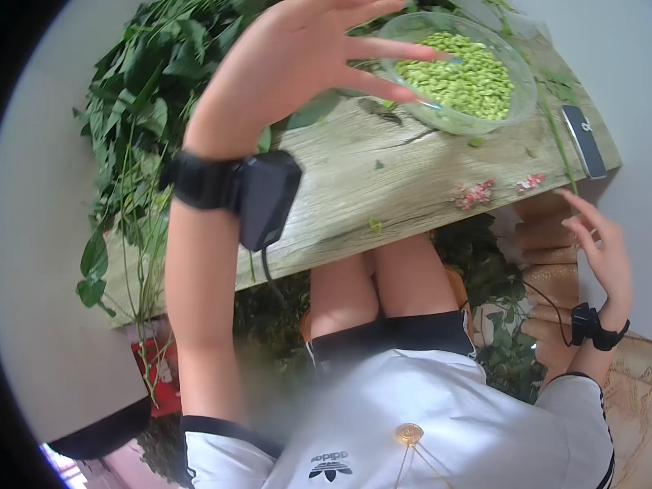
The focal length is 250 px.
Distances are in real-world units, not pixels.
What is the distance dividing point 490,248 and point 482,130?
2.753 ft

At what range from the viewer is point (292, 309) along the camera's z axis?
0.979 metres

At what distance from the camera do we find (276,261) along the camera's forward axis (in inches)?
12.64

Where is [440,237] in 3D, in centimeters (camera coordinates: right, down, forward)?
(49.0, -3.0, 100.0)

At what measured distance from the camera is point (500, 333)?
2.916 ft

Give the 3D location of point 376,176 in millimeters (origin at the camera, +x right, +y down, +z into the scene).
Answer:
(63, -86, 303)

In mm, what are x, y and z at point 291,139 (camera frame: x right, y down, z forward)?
(-52, -148, 331)

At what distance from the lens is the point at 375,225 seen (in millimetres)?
296

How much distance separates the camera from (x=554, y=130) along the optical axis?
23.7 cm

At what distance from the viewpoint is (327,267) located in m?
0.483

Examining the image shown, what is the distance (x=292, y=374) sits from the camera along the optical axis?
3.027ft

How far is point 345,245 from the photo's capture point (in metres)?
0.305

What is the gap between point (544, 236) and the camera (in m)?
0.662

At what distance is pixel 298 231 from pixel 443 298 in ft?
1.077

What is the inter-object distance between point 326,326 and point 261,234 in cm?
38.3

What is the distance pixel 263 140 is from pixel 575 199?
0.418 meters
